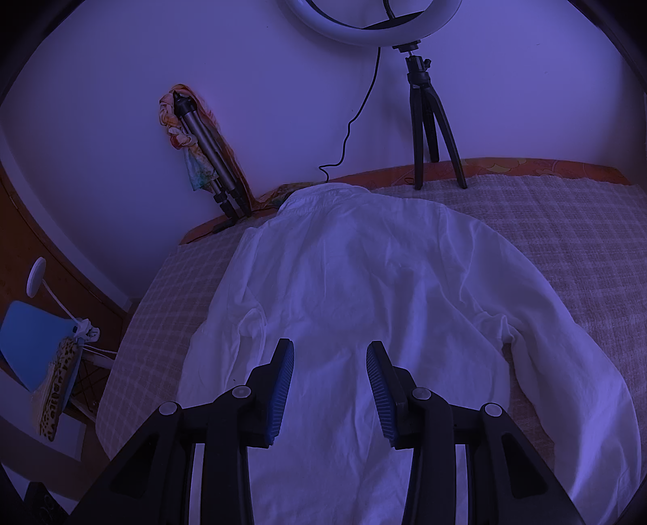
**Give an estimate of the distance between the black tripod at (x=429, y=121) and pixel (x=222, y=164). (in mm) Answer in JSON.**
{"estimate_mm": 384}

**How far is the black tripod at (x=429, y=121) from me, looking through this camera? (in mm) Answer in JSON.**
{"estimate_mm": 306}

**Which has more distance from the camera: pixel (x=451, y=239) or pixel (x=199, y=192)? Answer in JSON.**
{"estimate": "pixel (x=199, y=192)"}

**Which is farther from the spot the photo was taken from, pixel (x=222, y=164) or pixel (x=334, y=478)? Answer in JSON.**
{"estimate": "pixel (x=222, y=164)"}

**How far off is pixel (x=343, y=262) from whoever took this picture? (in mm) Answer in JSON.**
{"estimate_mm": 296}

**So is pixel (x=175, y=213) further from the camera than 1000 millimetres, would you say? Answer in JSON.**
{"estimate": false}

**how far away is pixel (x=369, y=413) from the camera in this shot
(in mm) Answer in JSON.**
{"estimate_mm": 179}

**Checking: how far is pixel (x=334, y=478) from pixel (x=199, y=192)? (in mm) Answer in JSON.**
{"estimate_mm": 647}

